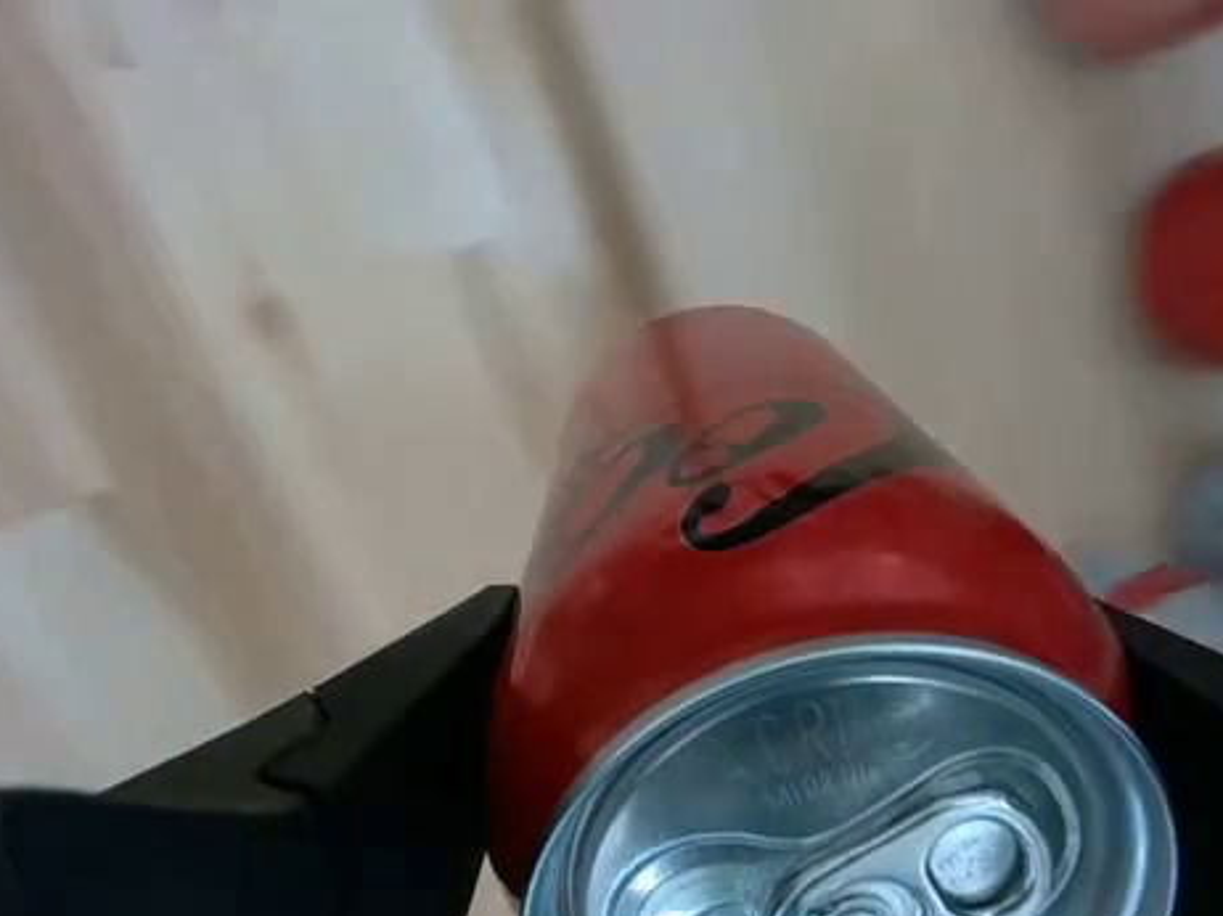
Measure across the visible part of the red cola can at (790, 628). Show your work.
True size ≈ 5.3 cm
Opposite edges: (519, 630), (1106, 627)
Apparent size = √((1106 - 519)² + (630 - 627)²) = 587 px
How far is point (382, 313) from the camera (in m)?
0.247
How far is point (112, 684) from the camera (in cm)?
24.5
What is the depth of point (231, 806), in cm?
5.6
